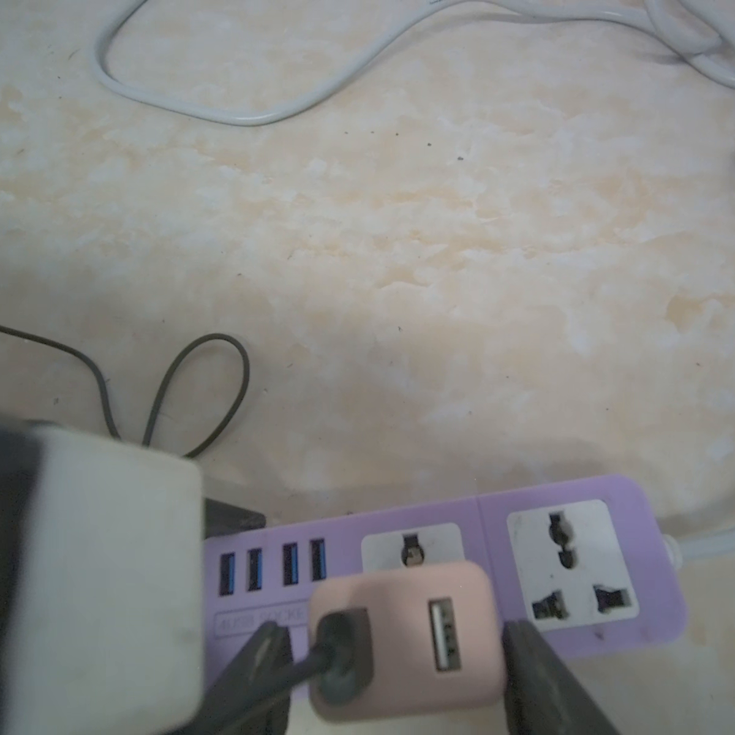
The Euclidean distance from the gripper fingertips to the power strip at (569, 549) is 5.9 cm.
